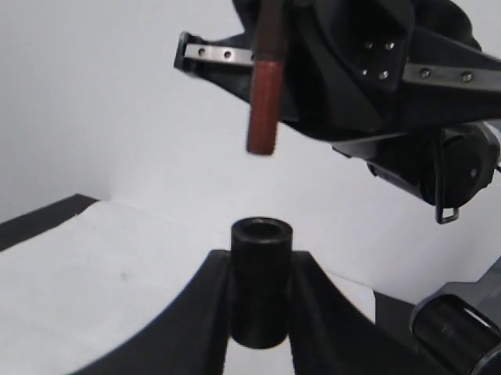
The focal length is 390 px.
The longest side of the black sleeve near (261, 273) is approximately 4 centimetres.
